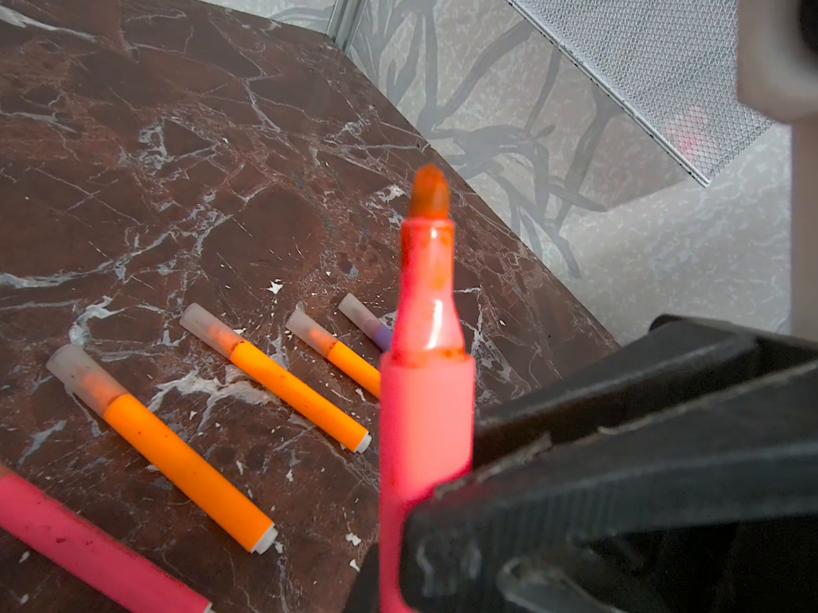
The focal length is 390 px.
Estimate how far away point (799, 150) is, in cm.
8.0
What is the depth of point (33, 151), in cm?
25.5
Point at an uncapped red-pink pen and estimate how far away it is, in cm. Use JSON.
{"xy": [426, 419], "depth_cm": 6.0}
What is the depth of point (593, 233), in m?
0.61
